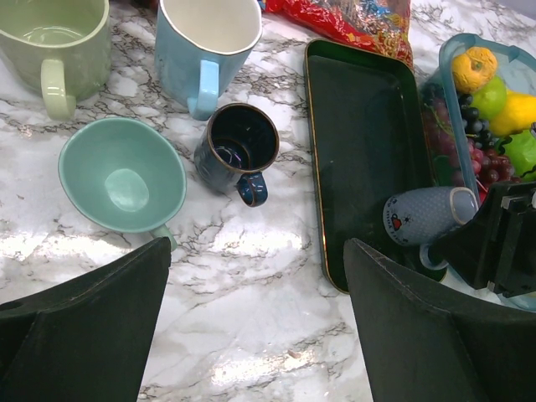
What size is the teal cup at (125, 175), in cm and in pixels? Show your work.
Physical span ≈ 9.4 cm
Opposite edges: (61, 155), (185, 194)
Span in the image = √((185 - 61)² + (194 - 155)²) = 130 px
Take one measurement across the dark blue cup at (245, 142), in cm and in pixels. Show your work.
Physical span ≈ 8.7 cm
Opposite edges: (223, 192), (260, 110)
Span in the image = √((260 - 223)² + (192 - 110)²) = 90 px
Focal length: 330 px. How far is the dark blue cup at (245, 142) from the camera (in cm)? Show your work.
Distance = focal length · physical span / span in the image = 330 · 8.7 / 90 = 31.9 cm
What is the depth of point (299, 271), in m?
0.357
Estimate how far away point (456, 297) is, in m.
0.081
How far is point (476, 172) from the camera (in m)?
0.413
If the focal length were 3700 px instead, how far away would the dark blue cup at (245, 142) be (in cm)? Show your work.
Distance = focal length · physical span / span in the image = 3700 · 8.7 / 90 = 357.7 cm
